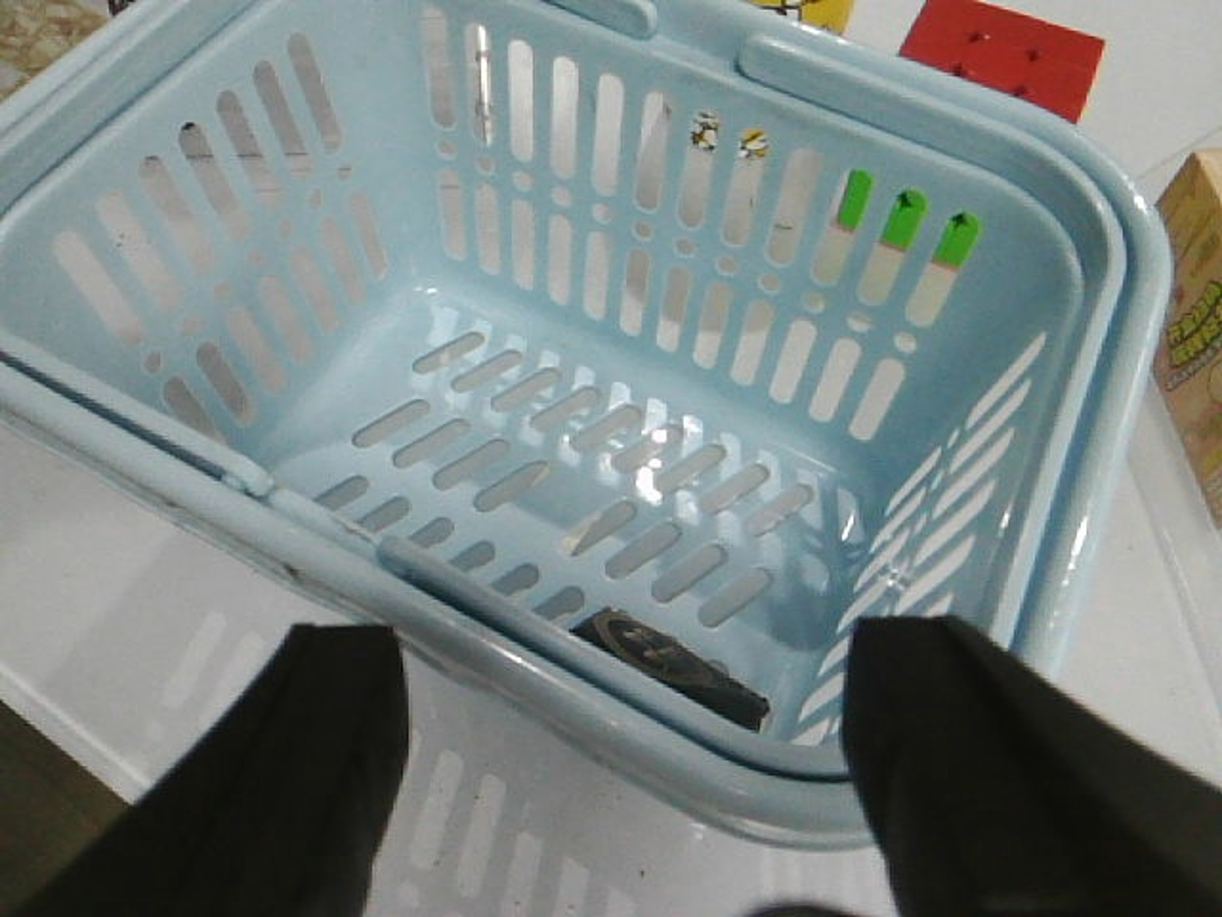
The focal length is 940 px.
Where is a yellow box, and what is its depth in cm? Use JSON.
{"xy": [1190, 205], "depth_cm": 43.3}
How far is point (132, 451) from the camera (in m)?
0.22
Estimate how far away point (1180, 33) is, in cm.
61.3
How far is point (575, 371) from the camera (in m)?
0.45
